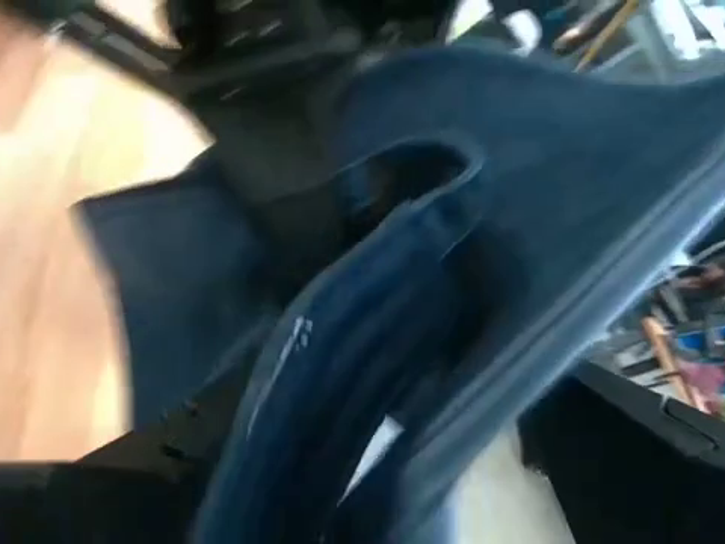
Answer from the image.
Give me the range from the camera to the spot at (74, 37). Round it. -> 55 centimetres
How far is the spot at (14, 244) from me, looking through this camera? Round it. -> 42 centimetres
From where the camera is, is the spot at (532, 491) the more distant one compared to the spot at (704, 422)? Write 1 for yes and 0 for no. -> 1
What's the distance to the spot at (30, 103) from the camera position? Round it. -> 49 centimetres
Distance of the spot at (136, 55) from camera < 100 centimetres? Write 1 for yes and 0 for no. -> 1
How much distance separates the camera from the spot at (135, 171)? Round it. -> 54 centimetres
